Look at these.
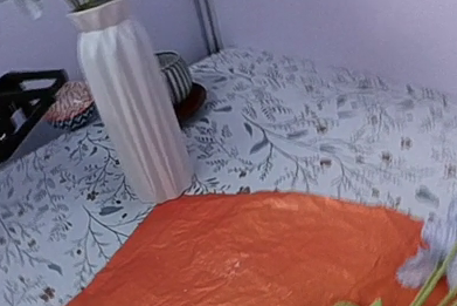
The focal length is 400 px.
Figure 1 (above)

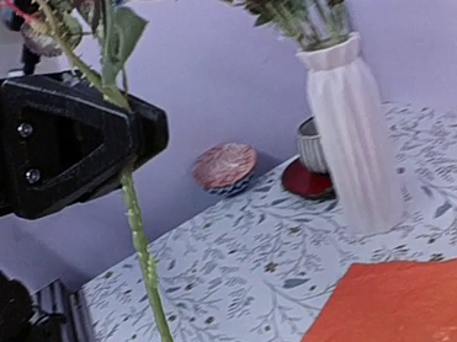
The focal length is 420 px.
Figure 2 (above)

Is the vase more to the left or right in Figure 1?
left
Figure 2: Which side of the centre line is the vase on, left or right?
right
